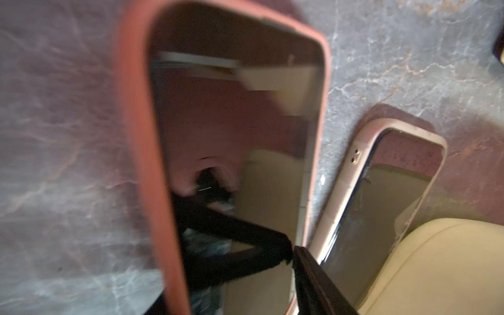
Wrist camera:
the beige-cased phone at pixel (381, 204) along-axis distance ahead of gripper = 26 millimeters.
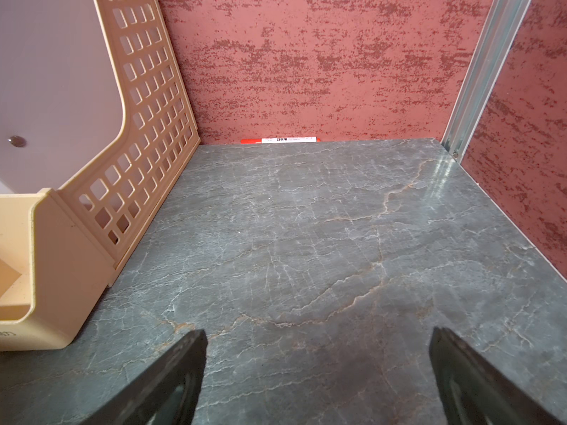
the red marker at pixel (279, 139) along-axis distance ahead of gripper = 382 millimeters.
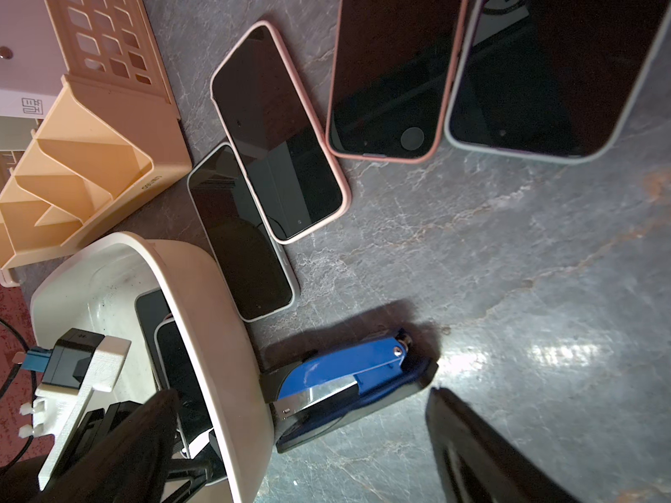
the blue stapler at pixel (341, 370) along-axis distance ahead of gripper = 87 millimeters.
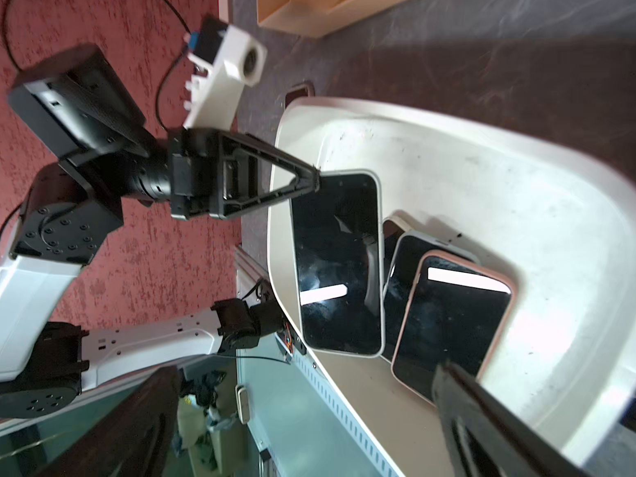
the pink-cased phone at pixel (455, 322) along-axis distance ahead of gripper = 124 millimeters.
